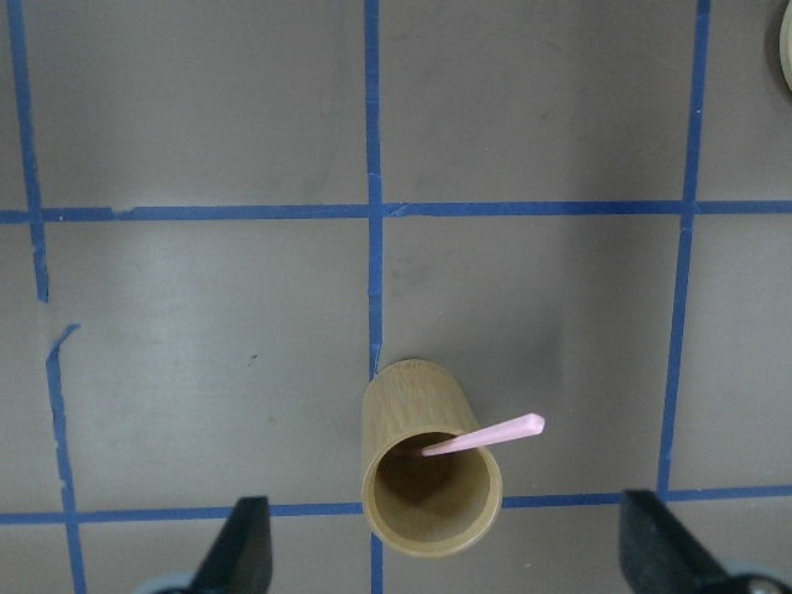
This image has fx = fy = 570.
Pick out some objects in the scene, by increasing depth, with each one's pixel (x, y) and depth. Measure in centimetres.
- pink stick: [529, 425]; 23.6 cm
- wooden cup: [438, 506]; 37.7 cm

